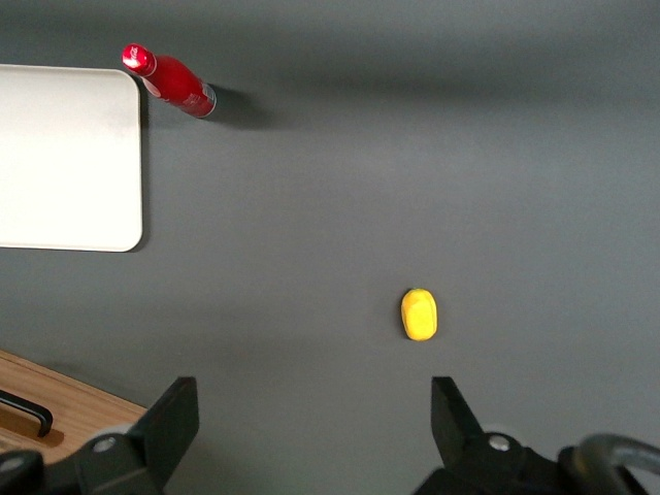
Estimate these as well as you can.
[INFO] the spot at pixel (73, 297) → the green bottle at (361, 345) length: Not in this picture
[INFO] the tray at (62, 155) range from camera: 59.1cm
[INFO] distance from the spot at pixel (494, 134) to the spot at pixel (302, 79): 29.5cm
